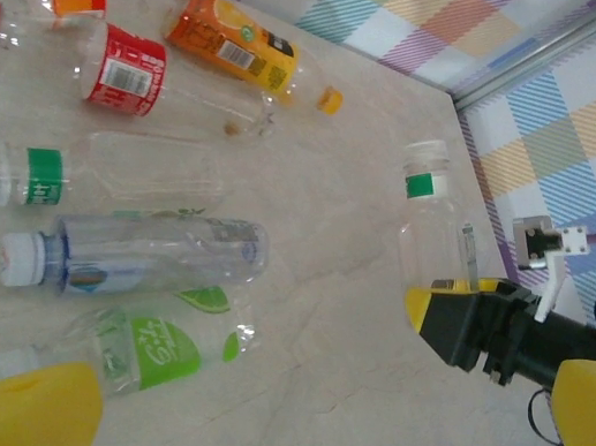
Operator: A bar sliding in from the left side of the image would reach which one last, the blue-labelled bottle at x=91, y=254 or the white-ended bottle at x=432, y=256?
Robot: the white-ended bottle
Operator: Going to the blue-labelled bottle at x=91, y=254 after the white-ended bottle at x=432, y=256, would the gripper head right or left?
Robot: left
